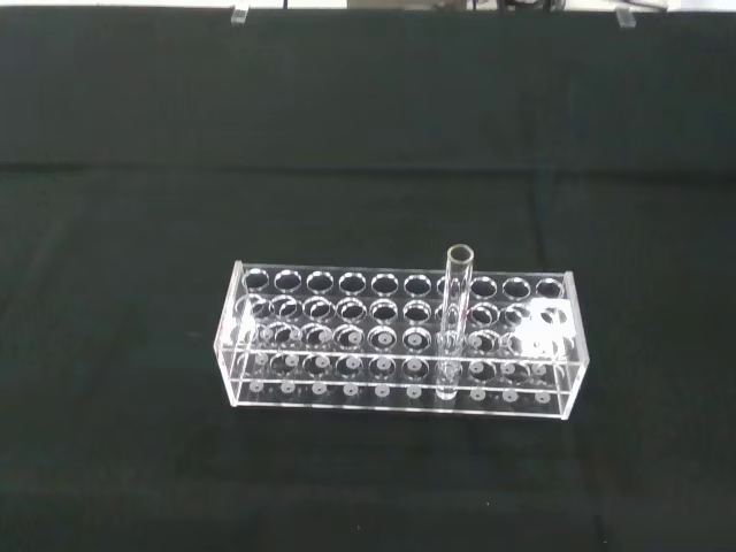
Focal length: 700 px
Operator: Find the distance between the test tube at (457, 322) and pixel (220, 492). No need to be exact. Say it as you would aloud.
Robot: one hundred ninety-seven millimetres
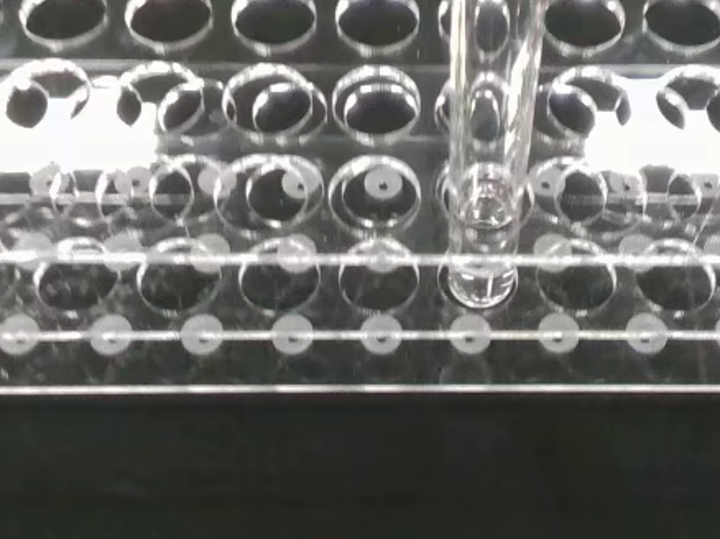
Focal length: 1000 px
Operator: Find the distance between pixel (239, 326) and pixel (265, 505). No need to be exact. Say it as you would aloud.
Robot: forty-seven millimetres
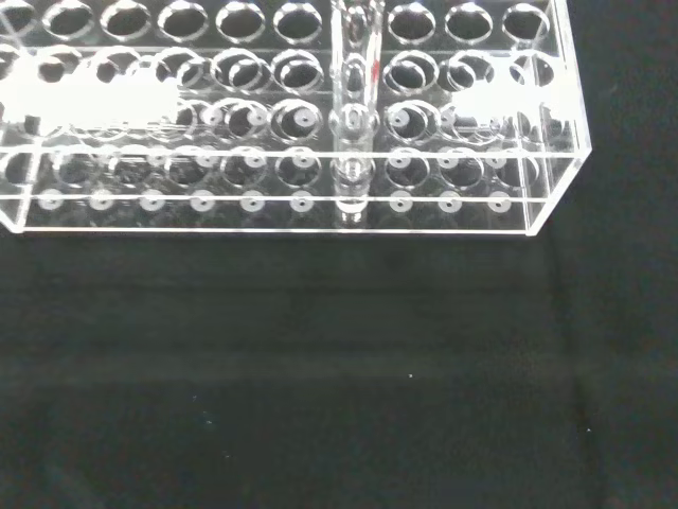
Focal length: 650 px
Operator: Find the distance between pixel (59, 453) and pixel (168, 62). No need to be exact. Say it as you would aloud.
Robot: one hundred sixty-six millimetres
